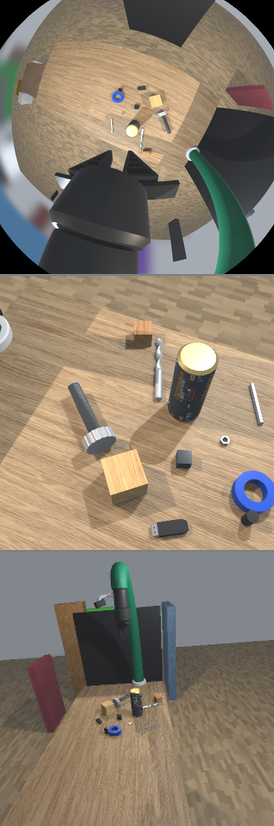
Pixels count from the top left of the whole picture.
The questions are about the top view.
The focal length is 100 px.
Pixel (209,116) lies at a distance from the block at pixel (146,152) of about 0.424 m.
The depth of pixel (165,74) is 0.425 m.
Comparing the can at pixel (132,128) with the cube at pixel (136,106), the object at greater depth is the cube.
The z-distance from the camera to the block at pixel (146,152) is 0.518 m.
The distance between the camera and pixel (80,54) comes out to 0.397 m.
From the lens, the bolt at pixel (165,120) is about 0.463 m away.
Measured point to point, the bolt at pixel (165,120) and the can at pixel (132,128) are 0.177 m apart.
From where the picture was taken, pixel (167,48) is about 1.056 m away.
